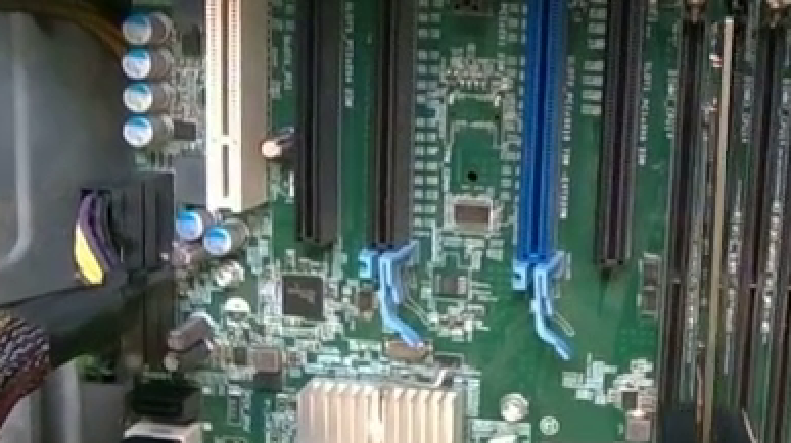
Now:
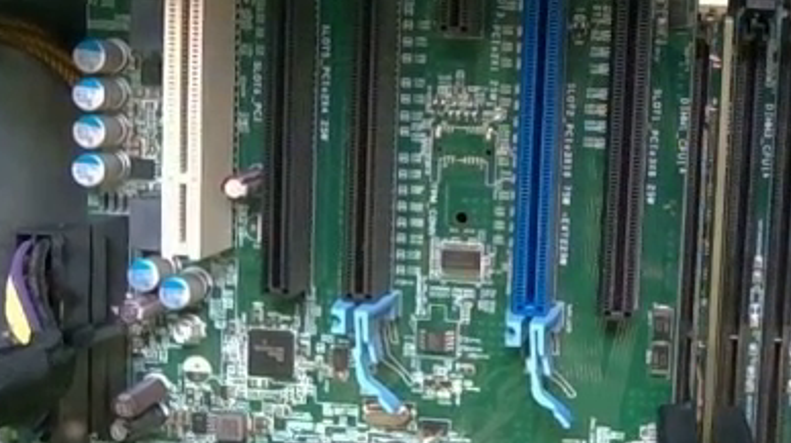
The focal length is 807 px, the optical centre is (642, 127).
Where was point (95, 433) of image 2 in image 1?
[148, 365]
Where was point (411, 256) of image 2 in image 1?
[428, 210]
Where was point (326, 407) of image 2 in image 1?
[352, 343]
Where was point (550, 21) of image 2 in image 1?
[553, 1]
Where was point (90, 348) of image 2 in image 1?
[145, 289]
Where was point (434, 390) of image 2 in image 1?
[448, 329]
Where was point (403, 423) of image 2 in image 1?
[421, 357]
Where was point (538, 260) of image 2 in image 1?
[541, 214]
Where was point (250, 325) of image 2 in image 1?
[283, 270]
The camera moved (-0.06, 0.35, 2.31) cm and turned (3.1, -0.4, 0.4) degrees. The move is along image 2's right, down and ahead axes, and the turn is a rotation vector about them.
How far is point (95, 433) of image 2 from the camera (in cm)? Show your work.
Match in image 1: (148, 365)
Lens distortion: too large to triangulate
Depth ~ 20.3 cm
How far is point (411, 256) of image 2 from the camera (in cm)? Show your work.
Match in image 1: (428, 210)
Lens distortion: small
With the camera's turn undone = (428, 210) rotated by (-3.1, 0.4, -0.4) degrees = (433, 256)
Shift in x = 433 - 411 = 22 px
Pixels from centre = 433 - 642 = -209 px
Depth = (focal length * move right - pixels from centre * move ahead) / shift = (807 * (-0.06) - (-209) * 2.31) / 22 = (-48.42 - (-482.79)) / 22 = 434.37 / 22 = 19.7 cm
